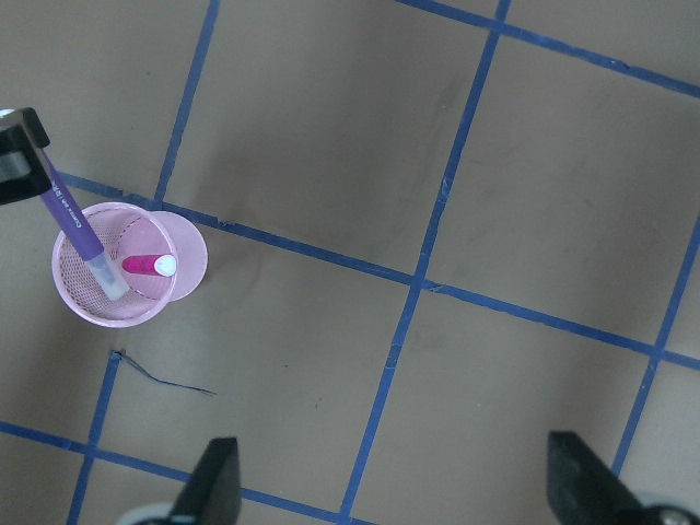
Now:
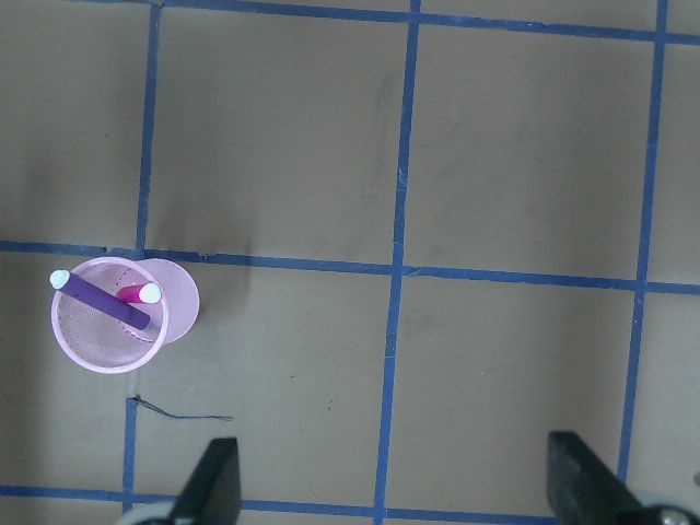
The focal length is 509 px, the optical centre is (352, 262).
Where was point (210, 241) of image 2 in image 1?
[233, 208]
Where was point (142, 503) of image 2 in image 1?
[105, 460]
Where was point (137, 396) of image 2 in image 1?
[122, 351]
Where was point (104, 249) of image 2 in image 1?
[120, 193]
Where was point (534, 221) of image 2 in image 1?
[567, 264]
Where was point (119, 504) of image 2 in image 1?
[81, 456]
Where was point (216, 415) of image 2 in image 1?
[199, 387]
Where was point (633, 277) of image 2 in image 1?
[652, 342]
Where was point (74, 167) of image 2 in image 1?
[107, 99]
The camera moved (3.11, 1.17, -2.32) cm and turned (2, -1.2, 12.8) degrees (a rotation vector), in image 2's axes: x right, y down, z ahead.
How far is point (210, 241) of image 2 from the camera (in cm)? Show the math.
In image 1: (233, 208)
Lens distortion: small
Without the rotation = (233, 208) rotated by (-2, 1.2, -12.8) degrees = (237, 252)
Parallax in x = 237 − 210 = 27 px
Pixels from centre = 237 − 352 = -115 px
Depth = (focal length × move right − pixels from centre × move ahead) ÷ parallax = (509 × 3.11 − (-115) × (-2.32)) ÷ 27 = (1582.99 − 266.8) ÷ 27 = 1316.19 ÷ 27 = 48.7 cm
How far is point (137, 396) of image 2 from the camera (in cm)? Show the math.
In image 1: (122, 351)
Lens distortion: small
Without the rotation = (122, 351) rotated by (-2, 1.2, -12.8) degrees = (160, 416)
Parallax in x = 160 − 137 = 23 px
Pixels from centre = 160 − 352 = -192 px
Depth = (focal length × move right − pixels from centre × move ahead) ÷ parallax = (509 × 3.11 − (-192) × (-2.32)) ÷ 23 = (1582.99 − 445.44) ÷ 23 = 1137.55 ÷ 23 = 49.5 cm
